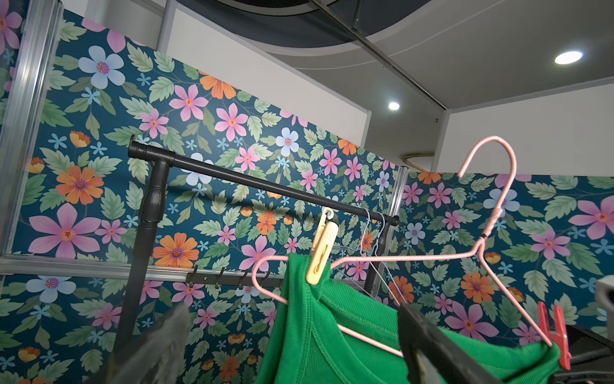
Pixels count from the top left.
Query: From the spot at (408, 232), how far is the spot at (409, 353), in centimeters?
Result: around 95.6 cm
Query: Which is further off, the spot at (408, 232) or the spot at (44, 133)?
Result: the spot at (408, 232)
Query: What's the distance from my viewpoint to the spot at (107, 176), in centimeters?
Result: around 53.8 cm
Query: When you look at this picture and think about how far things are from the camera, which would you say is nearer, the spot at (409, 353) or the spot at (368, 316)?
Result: the spot at (409, 353)
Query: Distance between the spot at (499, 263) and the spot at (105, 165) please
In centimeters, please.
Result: around 113.4 cm
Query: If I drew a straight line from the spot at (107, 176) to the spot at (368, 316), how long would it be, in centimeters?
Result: around 65.4 cm
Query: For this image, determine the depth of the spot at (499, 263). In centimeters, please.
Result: around 65.0 cm
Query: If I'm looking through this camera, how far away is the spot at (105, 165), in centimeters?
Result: around 53.3 cm
